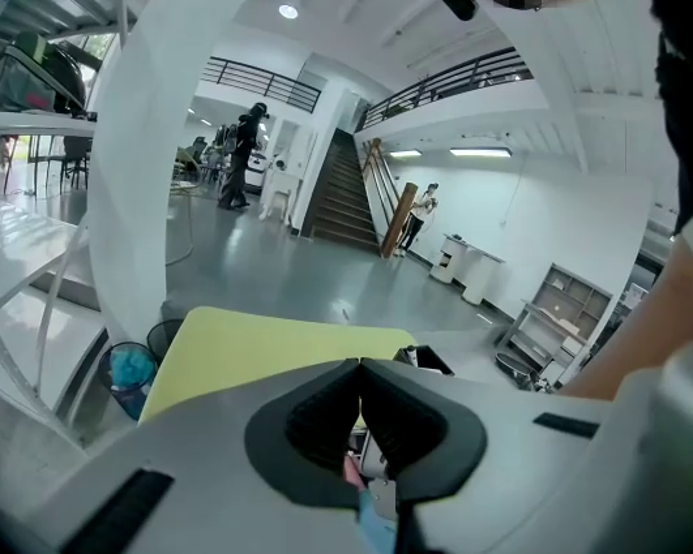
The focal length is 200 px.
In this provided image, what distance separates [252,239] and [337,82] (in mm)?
5353

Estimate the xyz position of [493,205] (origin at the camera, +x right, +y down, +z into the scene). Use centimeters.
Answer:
(236.3, -112.6, 257.6)

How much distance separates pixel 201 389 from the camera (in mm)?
254

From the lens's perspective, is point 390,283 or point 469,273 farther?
point 469,273

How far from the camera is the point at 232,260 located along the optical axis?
1399 mm

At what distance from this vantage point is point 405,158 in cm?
442.6

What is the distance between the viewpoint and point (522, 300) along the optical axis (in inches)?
75.25

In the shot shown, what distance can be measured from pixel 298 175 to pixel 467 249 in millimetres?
2884

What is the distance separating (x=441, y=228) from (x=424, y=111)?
7.021 ft

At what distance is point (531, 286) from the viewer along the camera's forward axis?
205.2 centimetres

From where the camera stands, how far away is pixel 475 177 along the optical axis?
284.2 centimetres

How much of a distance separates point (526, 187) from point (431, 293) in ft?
7.338

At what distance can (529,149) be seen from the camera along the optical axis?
6.402 ft

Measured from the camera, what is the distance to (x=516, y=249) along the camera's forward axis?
2.278m

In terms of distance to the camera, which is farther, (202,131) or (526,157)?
(202,131)

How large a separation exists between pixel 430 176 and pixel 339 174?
195.0 cm

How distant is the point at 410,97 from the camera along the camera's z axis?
335.6 centimetres

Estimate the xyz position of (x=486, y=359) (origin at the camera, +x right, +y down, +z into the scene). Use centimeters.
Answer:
(147.3, 90.8, 177.3)

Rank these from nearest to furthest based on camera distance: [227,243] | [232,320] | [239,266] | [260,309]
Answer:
1. [232,320]
2. [260,309]
3. [239,266]
4. [227,243]

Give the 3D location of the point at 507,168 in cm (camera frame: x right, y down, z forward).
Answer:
(258.2, -171.5, 234.6)

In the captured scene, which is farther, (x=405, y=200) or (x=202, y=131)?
(x=202, y=131)

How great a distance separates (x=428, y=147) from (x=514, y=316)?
3.724m

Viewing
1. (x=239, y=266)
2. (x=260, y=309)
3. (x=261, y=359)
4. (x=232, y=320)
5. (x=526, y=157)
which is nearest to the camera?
(x=261, y=359)
